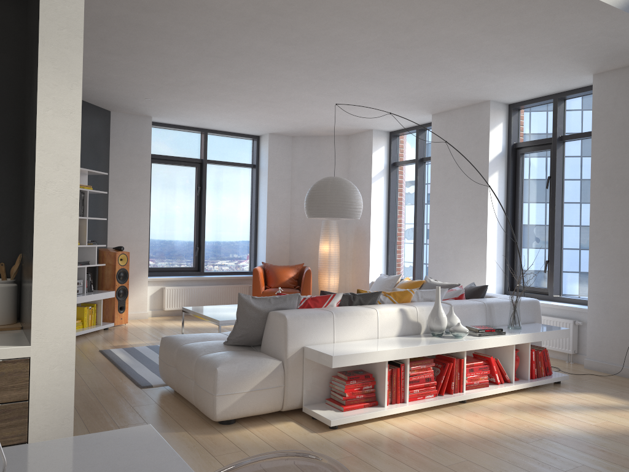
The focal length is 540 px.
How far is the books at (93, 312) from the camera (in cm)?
700.3
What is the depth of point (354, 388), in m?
3.91
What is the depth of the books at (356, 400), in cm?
391.0
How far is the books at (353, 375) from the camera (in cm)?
390.7
